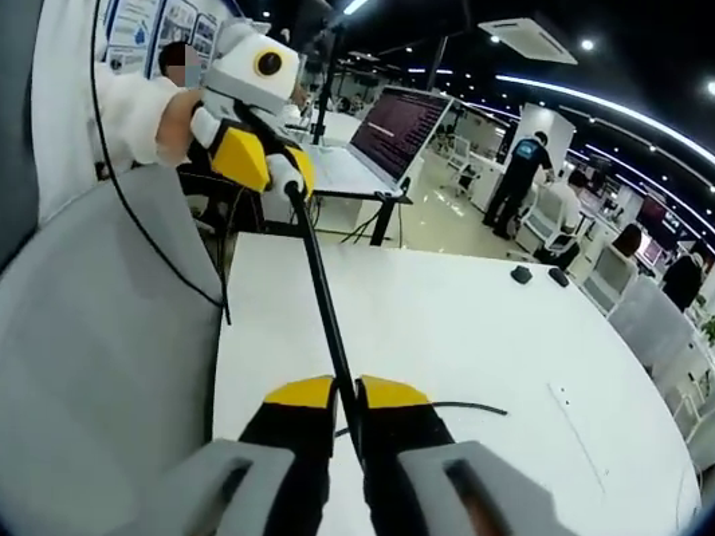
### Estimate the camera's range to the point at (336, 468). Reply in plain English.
Along the camera's viewing axis, the point at (336, 468) is 26.1 centimetres out.

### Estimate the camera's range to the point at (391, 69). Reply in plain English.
Along the camera's viewing axis, the point at (391, 69) is 426.7 centimetres out.

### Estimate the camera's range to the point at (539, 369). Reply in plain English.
Along the camera's viewing axis, the point at (539, 369) is 46.7 centimetres out.

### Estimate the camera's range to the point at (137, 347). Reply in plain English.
Along the camera's viewing axis, the point at (137, 347) is 22.1 centimetres out.

